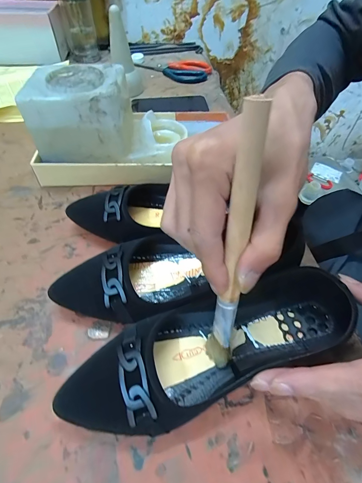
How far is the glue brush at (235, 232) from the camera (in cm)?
18.1
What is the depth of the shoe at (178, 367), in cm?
21.8
